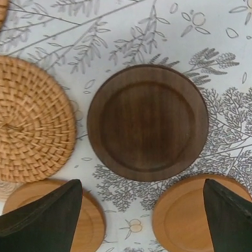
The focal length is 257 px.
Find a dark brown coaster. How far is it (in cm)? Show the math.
Location: (148, 122)
Edges: (86, 122), (208, 122)
Apparent span = 208 - 86 = 122 px
Real span ≈ 8.9 cm
Distance from the camera = focal length * real span / apparent span = 257 * 8.9 / 122 = 18.7 cm
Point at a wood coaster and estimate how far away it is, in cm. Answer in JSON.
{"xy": [190, 218], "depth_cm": 22.4}
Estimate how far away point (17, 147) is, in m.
0.19
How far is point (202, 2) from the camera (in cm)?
16.2
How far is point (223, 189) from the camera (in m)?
0.12
